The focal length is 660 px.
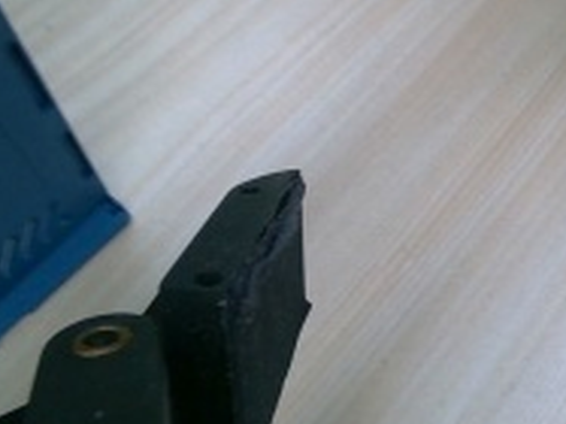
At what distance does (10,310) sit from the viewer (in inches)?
7.78

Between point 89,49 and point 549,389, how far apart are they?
0.188 metres

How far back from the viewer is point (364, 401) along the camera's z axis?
0.190 metres

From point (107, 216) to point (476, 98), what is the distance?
0.130 meters

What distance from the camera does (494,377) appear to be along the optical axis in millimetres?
191

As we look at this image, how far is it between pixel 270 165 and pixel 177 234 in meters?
0.037

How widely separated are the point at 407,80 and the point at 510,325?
0.309 feet

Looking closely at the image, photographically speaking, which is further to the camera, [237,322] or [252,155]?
[252,155]

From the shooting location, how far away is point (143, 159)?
0.222m

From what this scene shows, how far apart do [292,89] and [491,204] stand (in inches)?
3.14

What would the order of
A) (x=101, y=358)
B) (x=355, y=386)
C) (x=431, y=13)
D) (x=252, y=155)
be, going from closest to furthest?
(x=101, y=358) → (x=355, y=386) → (x=252, y=155) → (x=431, y=13)

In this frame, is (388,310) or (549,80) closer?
(388,310)

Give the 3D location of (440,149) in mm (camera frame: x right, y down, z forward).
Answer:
(54, -21, 221)

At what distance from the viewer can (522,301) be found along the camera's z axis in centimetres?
20.0

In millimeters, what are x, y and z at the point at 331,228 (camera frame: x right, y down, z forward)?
(16, 5, 211)

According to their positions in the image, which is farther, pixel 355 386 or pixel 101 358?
pixel 355 386

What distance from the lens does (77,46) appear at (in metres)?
0.239

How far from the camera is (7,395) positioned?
0.194 m

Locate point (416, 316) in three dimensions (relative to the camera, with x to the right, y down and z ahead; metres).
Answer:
(0.041, 0.032, 0.199)

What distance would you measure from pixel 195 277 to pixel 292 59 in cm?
17.0

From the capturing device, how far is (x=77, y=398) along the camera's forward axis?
66 millimetres

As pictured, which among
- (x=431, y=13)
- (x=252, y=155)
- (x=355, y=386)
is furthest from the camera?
(x=431, y=13)

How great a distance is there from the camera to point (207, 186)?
0.218 meters
